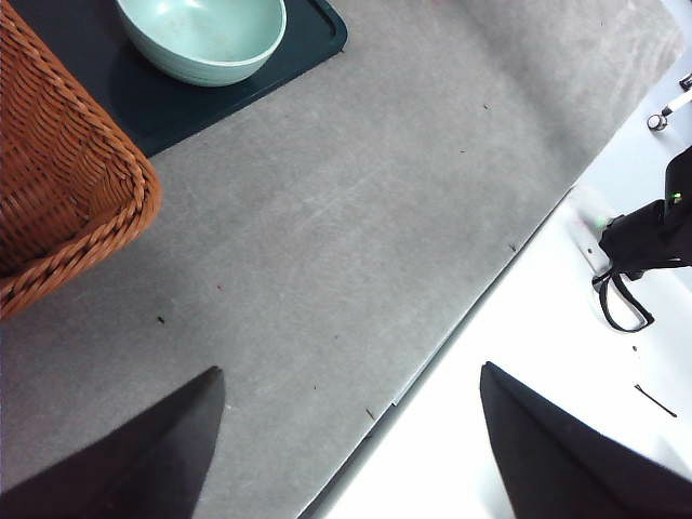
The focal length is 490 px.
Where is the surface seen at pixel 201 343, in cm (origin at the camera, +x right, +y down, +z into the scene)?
(-10.1, 5.5, 32.4)

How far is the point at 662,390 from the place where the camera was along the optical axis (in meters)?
0.489

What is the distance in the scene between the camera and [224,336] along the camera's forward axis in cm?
33.2

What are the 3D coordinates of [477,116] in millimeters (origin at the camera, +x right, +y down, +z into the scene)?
(129, -151, 517)

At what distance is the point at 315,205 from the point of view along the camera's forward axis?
396mm

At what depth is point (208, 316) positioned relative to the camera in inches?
13.08

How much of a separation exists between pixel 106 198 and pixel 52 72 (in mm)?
75

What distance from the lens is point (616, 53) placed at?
681mm

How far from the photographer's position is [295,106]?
42.3 centimetres

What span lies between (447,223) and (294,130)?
6.25 inches

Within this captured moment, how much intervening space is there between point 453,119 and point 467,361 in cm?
24.5

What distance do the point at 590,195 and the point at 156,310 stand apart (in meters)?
0.466

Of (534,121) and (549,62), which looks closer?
(534,121)

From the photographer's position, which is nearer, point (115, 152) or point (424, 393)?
point (115, 152)

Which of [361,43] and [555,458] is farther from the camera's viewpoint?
[361,43]

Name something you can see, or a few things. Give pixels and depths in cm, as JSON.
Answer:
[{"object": "tray", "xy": [163, 103], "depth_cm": 37.0}, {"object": "basket", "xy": [54, 184], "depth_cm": 31.0}, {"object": "mint-green bowl", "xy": [200, 37], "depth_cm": 40.4}]

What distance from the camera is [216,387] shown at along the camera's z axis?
0.117 metres

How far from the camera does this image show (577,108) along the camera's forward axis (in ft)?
1.956
